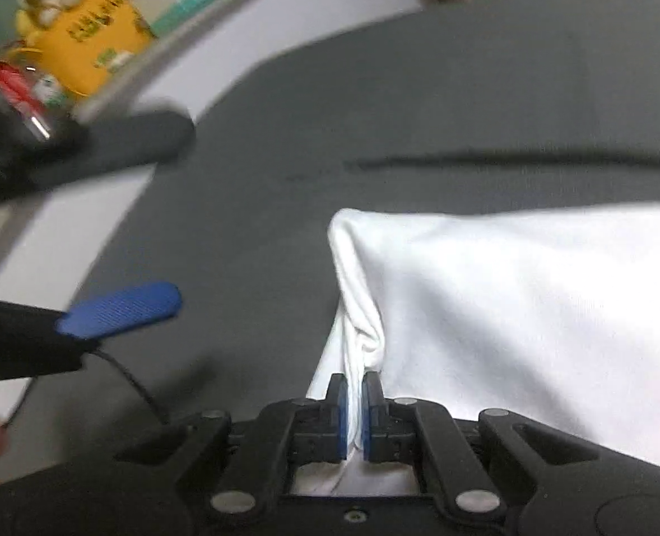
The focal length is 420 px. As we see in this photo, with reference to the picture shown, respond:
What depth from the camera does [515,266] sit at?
126 mm

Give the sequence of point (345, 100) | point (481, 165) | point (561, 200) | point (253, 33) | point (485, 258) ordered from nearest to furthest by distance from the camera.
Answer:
1. point (485, 258)
2. point (561, 200)
3. point (481, 165)
4. point (345, 100)
5. point (253, 33)

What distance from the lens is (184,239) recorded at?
351 millimetres

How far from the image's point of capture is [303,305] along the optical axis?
8.83 inches

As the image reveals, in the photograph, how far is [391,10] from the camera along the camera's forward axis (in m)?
1.148

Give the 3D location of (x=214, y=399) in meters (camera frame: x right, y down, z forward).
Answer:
(-0.063, 0.070, 0.215)

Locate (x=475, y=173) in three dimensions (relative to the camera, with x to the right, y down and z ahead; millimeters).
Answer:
(80, -53, 218)

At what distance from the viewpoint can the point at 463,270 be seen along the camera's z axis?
134mm

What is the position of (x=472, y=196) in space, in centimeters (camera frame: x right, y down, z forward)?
(7.4, -3.8, 21.0)

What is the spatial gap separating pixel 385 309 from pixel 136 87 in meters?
0.577

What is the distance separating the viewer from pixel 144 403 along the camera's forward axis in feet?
0.806

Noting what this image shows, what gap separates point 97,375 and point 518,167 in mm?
339

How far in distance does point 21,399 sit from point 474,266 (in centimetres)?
49.3

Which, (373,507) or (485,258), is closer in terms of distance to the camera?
(373,507)

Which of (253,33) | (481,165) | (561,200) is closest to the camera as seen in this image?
(561,200)

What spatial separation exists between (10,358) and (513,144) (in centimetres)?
26.8

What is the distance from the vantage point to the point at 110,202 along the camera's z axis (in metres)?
0.516

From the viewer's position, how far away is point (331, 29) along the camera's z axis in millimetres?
916

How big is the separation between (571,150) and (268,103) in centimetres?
36.7

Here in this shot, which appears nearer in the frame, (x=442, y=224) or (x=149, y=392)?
(x=442, y=224)

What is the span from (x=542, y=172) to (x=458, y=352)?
0.121m

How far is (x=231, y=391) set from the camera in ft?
0.696
